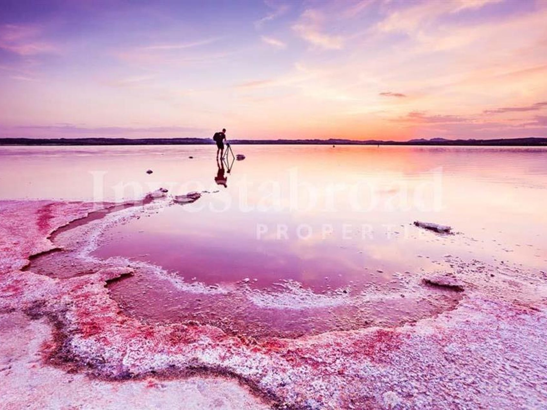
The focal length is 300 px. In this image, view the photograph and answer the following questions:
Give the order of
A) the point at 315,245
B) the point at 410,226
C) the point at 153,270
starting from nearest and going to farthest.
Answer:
the point at 153,270, the point at 315,245, the point at 410,226

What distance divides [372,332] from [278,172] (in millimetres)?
21760

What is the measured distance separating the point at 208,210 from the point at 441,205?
9.56 m

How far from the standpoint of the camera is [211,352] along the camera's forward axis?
3.88 metres

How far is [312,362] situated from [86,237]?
7634mm

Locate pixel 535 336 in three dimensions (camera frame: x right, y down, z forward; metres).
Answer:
(3.64, 1.83, 4.26)

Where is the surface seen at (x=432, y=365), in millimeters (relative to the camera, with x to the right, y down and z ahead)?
(1932, 1954, 3711)

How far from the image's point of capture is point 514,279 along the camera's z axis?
20.1 feet

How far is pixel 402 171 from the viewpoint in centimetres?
2696

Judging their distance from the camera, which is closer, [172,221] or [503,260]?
[503,260]

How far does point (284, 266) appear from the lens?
6.79 metres

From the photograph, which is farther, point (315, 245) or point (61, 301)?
point (315, 245)

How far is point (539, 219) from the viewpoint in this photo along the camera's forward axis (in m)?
10.5

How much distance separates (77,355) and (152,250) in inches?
160

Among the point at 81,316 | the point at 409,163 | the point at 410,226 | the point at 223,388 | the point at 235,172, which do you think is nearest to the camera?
the point at 223,388

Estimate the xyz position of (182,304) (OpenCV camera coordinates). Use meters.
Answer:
(-1.55, 1.70, 5.14)

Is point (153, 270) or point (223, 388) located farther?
point (153, 270)

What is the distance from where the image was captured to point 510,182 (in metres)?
18.9

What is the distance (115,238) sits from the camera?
857cm

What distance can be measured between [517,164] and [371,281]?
116 feet

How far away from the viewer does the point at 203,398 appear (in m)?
3.15

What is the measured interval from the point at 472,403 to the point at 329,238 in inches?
220

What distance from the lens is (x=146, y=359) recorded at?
12.1ft
